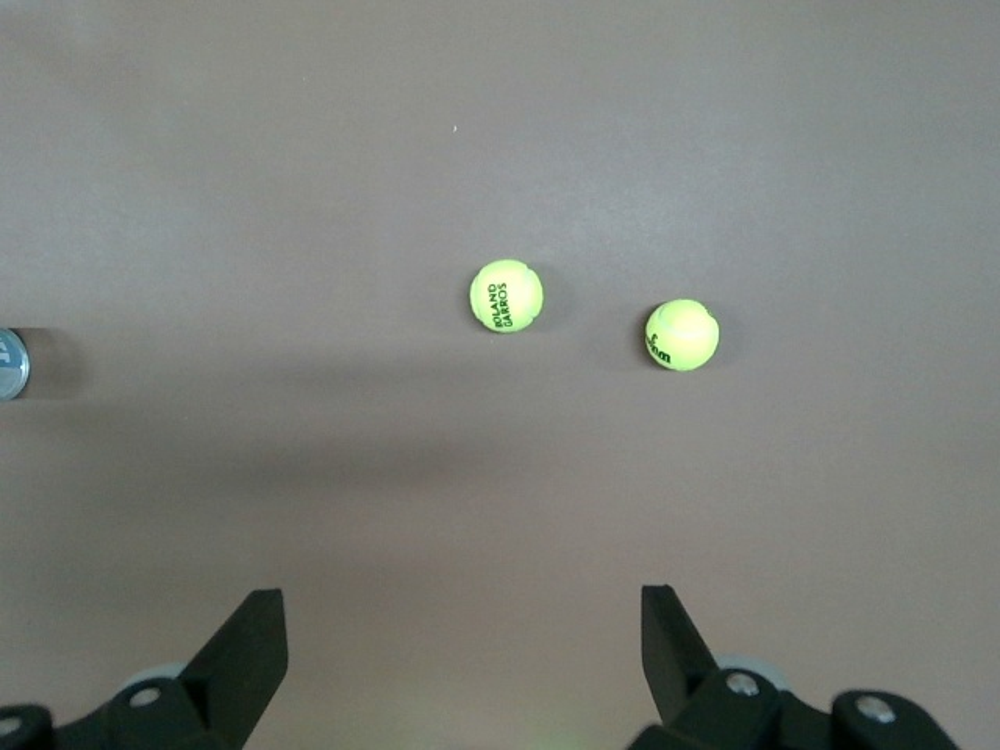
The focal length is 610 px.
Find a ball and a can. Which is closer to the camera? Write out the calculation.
Ball: at (505, 296), depth ~ 54.9 cm
Can: at (16, 366), depth ~ 61.4 cm
Comparison: 54.9 < 61.4
Answer: ball
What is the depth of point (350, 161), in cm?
59.0
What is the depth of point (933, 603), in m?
0.65
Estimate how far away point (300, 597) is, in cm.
66.6
